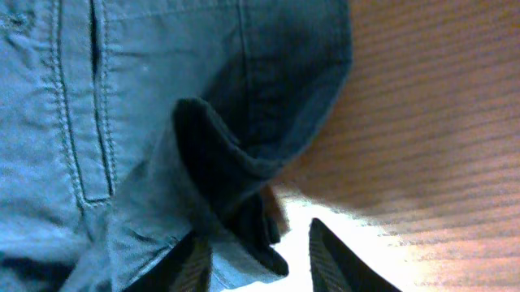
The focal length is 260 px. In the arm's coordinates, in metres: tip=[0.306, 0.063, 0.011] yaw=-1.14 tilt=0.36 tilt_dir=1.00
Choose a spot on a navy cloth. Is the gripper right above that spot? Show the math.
Navy cloth: pixel (168, 94)
Where the gripper would land: (261, 230)
Error right in the picture ~ -0.039 m
Error up in the picture ~ 0.053 m
Picture right, in the arm's axes = (cos(yaw), sin(yaw)) = (cos(-1.14), sin(-1.14)) = (0.418, -0.909)
Picture up, in the arm's axes = (-sin(yaw), cos(yaw)) = (0.909, 0.418)
Move = error right * picture right + error up * picture up = -0.039 * (0.418, -0.909) + 0.053 * (0.909, 0.418) = (0.032, 0.058) m
Target = tip + move = (0.306, 0.063) + (0.032, 0.058) = (0.338, 0.121) m
Length of the move = sqrt(0.032**2 + 0.058**2) = 0.066 m
Lined up (within 0.02 m)? 0.066 >= 0.02, so no
